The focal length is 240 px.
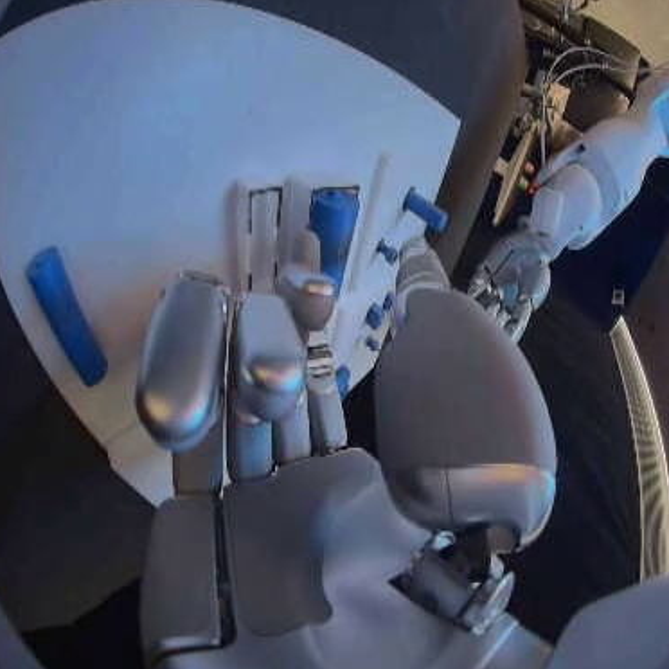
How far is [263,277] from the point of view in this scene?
0.145 m

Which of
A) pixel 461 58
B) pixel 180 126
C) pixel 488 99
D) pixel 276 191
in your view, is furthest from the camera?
pixel 488 99

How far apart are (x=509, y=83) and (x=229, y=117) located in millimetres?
561

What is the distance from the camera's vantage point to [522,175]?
3.889 feet

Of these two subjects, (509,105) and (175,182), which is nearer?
(175,182)

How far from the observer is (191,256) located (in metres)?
0.107

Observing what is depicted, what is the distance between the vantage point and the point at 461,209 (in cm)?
43.6

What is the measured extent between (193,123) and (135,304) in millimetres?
71

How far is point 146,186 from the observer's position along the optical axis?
7.4 cm

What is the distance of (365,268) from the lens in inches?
9.65

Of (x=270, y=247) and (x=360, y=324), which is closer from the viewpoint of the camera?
(x=270, y=247)

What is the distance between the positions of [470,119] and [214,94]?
0.351 m

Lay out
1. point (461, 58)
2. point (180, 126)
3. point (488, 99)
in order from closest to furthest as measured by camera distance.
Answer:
point (180, 126) < point (461, 58) < point (488, 99)

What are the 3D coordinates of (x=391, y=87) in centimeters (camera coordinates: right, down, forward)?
(4.0, -14.3, 13.7)

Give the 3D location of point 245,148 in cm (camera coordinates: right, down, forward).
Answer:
(-4.3, -6.9, 9.8)

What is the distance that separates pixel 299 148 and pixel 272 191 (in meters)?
0.025

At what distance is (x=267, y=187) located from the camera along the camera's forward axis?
0.118 m

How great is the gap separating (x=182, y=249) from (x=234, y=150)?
0.044 m

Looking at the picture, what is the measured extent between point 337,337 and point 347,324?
18 mm

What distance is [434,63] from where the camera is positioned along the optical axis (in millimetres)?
152

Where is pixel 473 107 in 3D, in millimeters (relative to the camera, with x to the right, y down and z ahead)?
(196, -256, 250)

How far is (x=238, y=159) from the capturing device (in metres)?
0.098
